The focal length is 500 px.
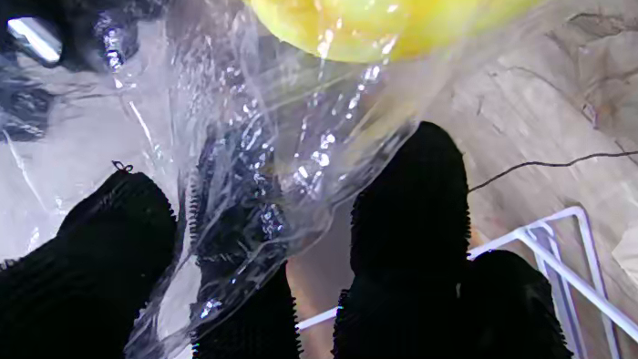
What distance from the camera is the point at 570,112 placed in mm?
229

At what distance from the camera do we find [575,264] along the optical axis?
0.925ft

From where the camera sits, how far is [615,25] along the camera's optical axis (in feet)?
0.580

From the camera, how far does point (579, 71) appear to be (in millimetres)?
208

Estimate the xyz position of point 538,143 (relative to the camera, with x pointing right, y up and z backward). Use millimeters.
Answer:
(113, 17, -279)

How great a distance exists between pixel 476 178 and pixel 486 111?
9.8 centimetres

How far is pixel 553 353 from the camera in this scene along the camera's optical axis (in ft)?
0.341

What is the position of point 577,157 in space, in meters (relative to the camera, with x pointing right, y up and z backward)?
(0.115, 0.009, -0.241)

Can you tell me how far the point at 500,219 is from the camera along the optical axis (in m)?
0.405

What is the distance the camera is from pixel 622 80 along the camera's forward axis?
184mm

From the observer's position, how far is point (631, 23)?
0.556ft

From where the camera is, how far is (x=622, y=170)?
20.8 cm

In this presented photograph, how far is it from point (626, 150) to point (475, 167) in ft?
0.697

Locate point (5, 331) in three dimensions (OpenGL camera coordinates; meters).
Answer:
(-0.040, -0.019, -0.057)
